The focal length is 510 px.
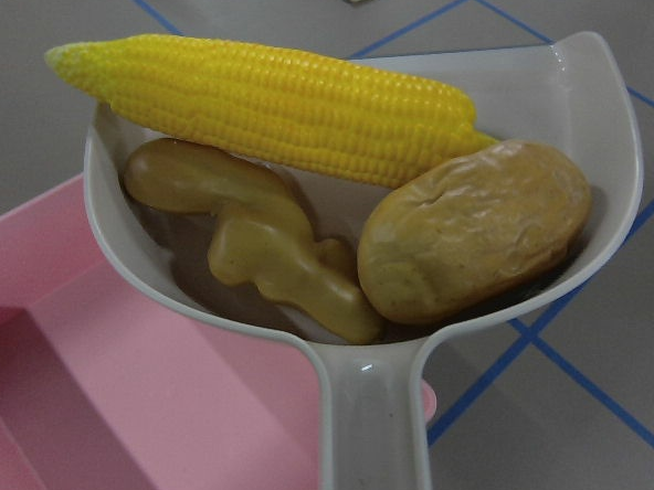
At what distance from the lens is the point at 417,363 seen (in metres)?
0.145

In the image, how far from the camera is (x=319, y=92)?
191 millimetres

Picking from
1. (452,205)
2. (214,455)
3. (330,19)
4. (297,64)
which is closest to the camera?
(452,205)

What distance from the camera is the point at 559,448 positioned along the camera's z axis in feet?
1.344

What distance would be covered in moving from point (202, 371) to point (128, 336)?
0.073 metres

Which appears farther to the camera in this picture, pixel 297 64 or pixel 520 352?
pixel 520 352

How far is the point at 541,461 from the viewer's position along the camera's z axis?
403 millimetres

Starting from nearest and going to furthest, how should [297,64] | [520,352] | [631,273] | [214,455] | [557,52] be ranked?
[297,64]
[557,52]
[214,455]
[520,352]
[631,273]

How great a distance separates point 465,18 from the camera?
743 millimetres

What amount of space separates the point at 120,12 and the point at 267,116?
630 millimetres

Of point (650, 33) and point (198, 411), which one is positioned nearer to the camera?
point (198, 411)

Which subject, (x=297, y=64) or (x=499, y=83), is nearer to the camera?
(x=297, y=64)

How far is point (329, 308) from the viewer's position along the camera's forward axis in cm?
18.5

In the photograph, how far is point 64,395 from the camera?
41.1 centimetres

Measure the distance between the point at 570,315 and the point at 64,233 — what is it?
0.455m

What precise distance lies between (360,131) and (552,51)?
0.115 metres

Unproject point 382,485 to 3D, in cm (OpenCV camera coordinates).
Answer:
(1.5, 6.3, 13.4)

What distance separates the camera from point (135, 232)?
0.204 m

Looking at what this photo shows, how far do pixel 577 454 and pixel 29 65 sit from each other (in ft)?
2.374

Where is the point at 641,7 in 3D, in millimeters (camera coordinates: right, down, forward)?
(486, -369, 787)

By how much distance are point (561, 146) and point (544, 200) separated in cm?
7.0

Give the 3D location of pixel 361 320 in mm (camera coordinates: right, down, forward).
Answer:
(12, 27, 183)

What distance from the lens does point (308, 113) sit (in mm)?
192
